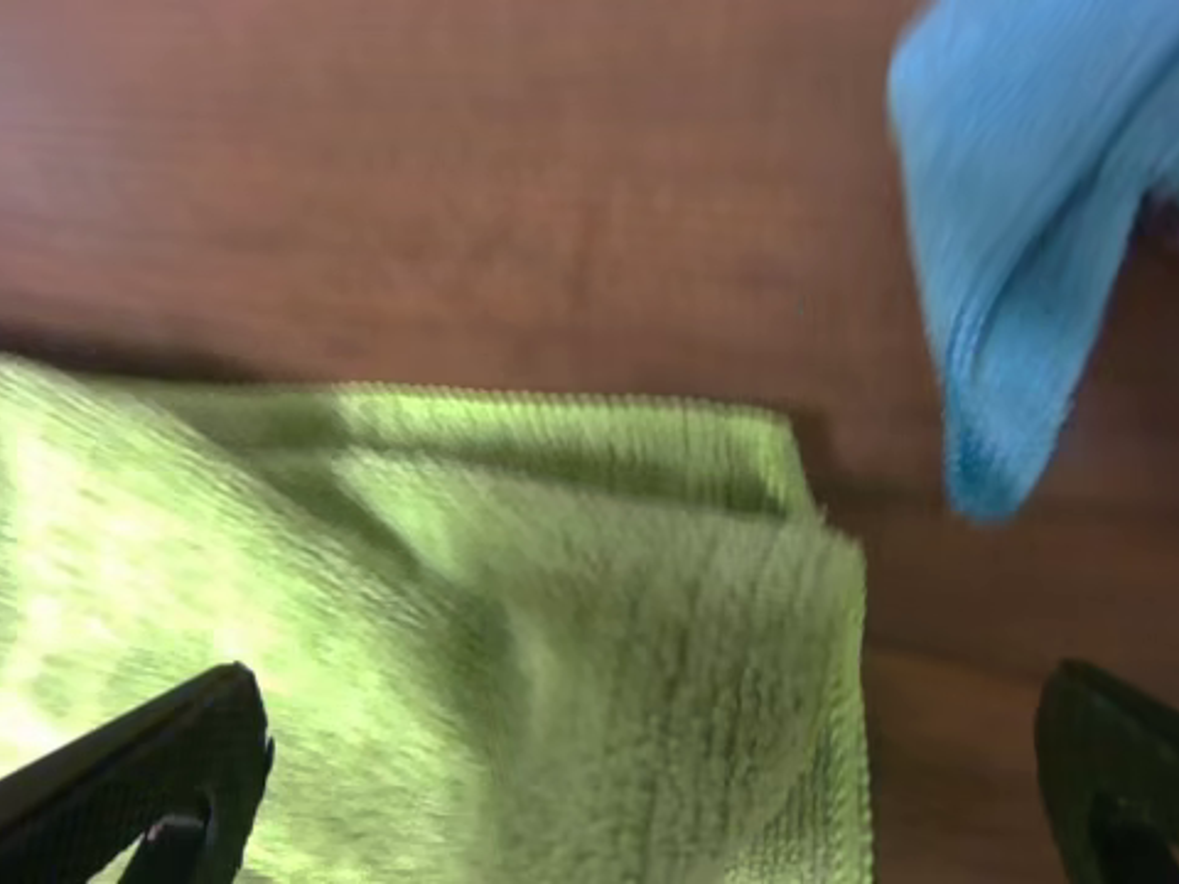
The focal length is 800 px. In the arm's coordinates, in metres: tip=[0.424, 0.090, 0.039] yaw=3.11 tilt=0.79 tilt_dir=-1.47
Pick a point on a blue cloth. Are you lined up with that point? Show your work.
Blue cloth: at (1079, 106)
Where the gripper would land, going straight down: (666, 731)
Gap right in the image ~ 0.070 m
Gap up in the image ~ 0.095 m
Image right, in the arm's axes = (cos(yaw), sin(yaw)) = (cos(3.11), sin(3.11)) = (-1.000, 0.032)
Image up, in the arm's axes = (-sin(yaw), cos(yaw)) = (-0.032, -1.000)
Move = gap right * image right + gap up * image up = 0.070 * (-1.000, 0.032) + 0.095 * (-0.032, -1.000) = (-0.073, -0.093) m
New position = tip + move = (0.424, 0.090) + (-0.073, -0.093) = (0.351, -0.003) m
Length of the move = sqrt((-0.073)**2 + (-0.093)**2) = 0.118 m
Lined up (within 0.02 m)? 0.118 >= 0.02, so no
